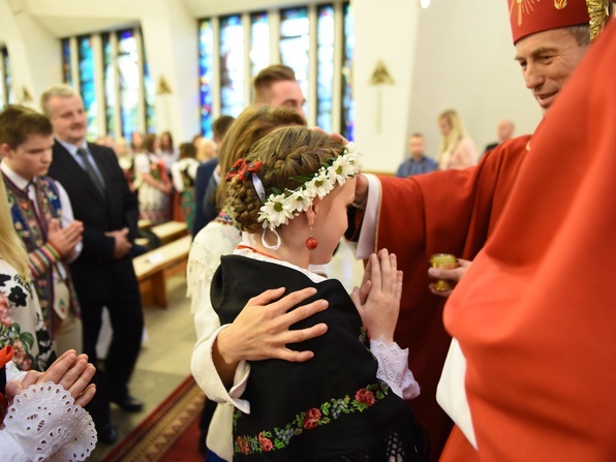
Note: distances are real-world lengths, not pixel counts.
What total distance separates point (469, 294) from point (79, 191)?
246 cm

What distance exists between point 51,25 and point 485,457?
293 cm

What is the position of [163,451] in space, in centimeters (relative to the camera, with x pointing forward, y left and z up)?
(259, 81, -124)

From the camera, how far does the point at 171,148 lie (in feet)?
31.5

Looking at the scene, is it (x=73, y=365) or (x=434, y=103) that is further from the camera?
(x=434, y=103)

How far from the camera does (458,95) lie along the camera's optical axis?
764cm

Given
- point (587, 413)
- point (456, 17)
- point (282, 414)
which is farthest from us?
point (456, 17)

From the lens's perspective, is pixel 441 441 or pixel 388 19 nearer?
pixel 441 441

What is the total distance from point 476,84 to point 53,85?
243 inches

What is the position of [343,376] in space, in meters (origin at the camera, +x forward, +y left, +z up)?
(0.99, -0.08, -0.31)

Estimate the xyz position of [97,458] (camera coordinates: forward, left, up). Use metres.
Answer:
(2.46, 1.13, -1.22)

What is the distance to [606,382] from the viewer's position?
0.57m

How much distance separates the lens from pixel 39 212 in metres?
2.26

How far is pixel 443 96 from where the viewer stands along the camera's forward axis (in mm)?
7822

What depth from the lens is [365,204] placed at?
1.63 m

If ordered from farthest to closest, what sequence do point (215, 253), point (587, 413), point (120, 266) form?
point (120, 266) → point (215, 253) → point (587, 413)

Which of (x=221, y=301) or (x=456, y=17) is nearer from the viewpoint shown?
(x=221, y=301)

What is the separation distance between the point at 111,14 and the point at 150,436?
4.03m

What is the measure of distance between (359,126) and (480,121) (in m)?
2.00

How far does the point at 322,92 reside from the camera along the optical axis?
36.7 ft

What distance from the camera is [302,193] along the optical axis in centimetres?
107

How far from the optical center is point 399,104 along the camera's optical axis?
7732 mm

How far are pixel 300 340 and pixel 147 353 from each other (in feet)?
10.5
